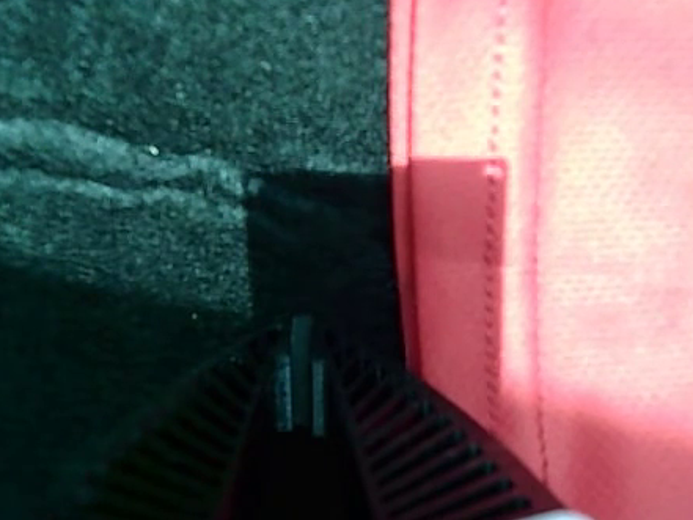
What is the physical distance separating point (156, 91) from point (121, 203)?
20mm

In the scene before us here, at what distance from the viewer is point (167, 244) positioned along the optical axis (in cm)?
12.5

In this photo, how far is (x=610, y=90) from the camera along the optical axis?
0.12 m

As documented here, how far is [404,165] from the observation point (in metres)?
0.12

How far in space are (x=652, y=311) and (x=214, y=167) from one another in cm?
8.1

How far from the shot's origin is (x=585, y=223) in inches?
4.80

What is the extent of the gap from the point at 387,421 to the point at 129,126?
6.4cm

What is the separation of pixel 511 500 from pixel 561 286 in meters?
0.05

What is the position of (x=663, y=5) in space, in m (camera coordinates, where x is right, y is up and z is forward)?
(0.053, 0.042, 0.116)

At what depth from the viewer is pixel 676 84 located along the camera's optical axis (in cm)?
11.9

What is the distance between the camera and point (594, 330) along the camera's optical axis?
12.6 cm

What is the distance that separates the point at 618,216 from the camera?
0.12 meters

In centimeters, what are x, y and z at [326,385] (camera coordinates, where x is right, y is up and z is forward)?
(-0.3, -2.1, 11.9)

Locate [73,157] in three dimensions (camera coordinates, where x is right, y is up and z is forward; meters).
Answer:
(-0.045, 0.017, 0.120)

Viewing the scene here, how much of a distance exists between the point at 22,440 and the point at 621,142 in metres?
0.12

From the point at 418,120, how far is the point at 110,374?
7.2cm

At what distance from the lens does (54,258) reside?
0.13 meters

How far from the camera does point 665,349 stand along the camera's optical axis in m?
0.13
